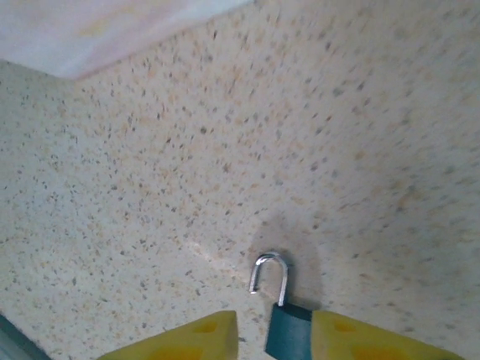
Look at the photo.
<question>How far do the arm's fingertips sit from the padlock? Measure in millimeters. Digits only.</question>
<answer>63</answer>
